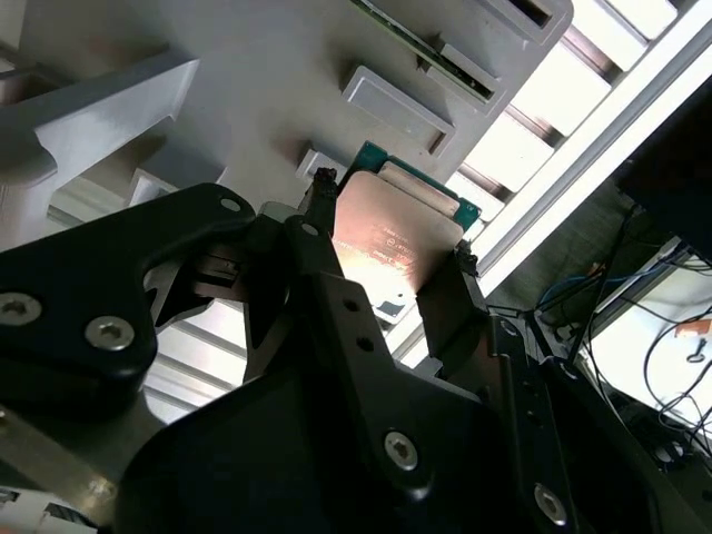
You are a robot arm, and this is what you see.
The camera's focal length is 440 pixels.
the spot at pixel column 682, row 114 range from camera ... 104.7 cm
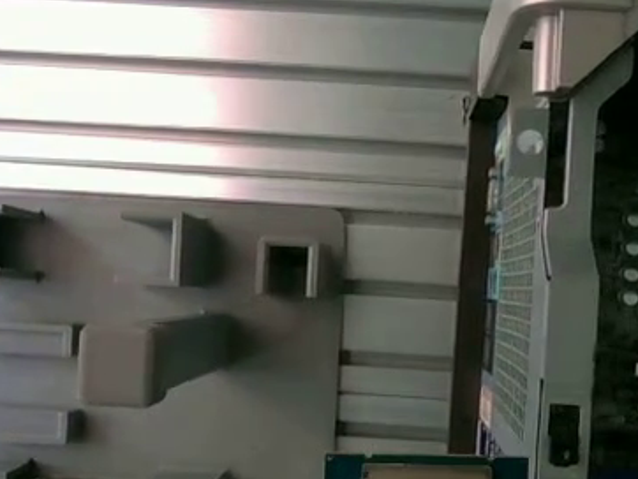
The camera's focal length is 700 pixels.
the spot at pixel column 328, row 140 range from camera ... 40.2 cm
